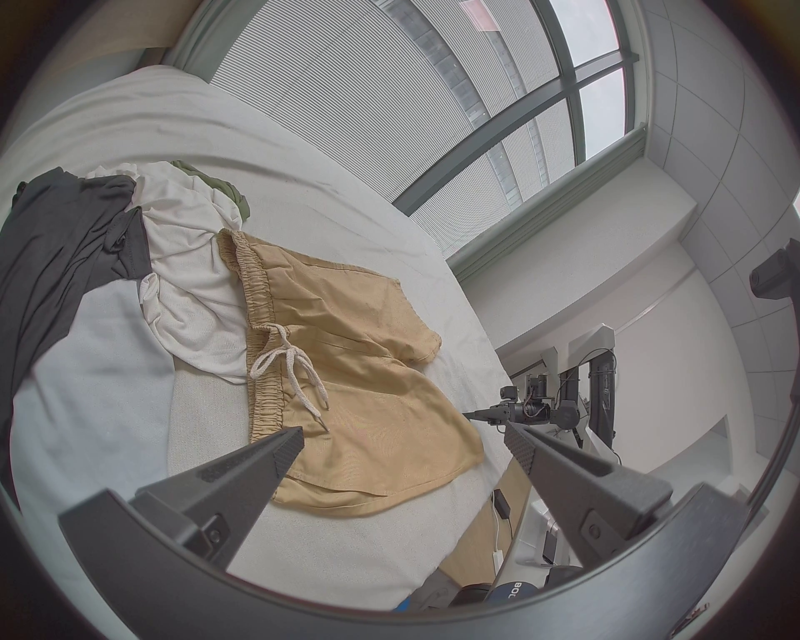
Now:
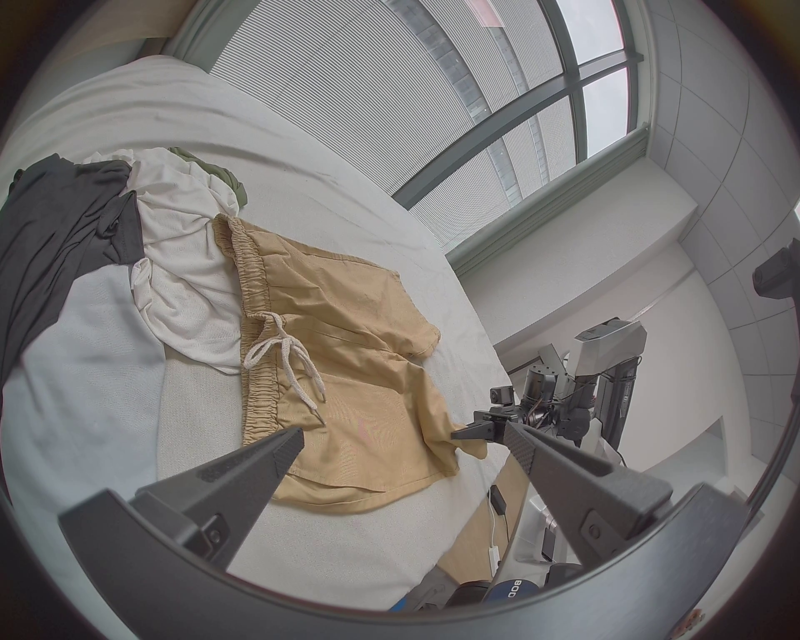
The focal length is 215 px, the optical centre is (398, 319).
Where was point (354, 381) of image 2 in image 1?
[356, 389]
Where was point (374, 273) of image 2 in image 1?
[375, 282]
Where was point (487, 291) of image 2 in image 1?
[488, 296]
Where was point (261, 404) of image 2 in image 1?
[267, 412]
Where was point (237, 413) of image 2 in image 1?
[244, 421]
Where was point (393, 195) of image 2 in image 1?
[393, 202]
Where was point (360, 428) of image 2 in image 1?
[362, 434]
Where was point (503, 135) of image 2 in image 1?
[502, 139]
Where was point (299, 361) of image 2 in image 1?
[303, 371]
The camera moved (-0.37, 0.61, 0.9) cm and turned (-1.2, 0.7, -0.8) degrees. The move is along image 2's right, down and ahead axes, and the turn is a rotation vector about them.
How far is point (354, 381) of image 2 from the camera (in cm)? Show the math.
Match in image 1: (356, 389)
Lens distortion: small
Corrected for the turn = (356, 389) rotated by (1.2, -0.7, 0.8) degrees = (353, 384)
Parallax in y = 384 - 381 = 3 px, too small to triangulate
Depth by eye ≈ 29.6 cm
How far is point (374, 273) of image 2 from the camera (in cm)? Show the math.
Match in image 1: (375, 282)
Lens distortion: small
Corrected for the turn = (375, 282) rotated by (1.2, -0.7, 0.8) degrees = (373, 277)
Parallax in y = 277 - 273 = 4 px, too small to triangulate
Depth by eye ≈ 50.8 cm
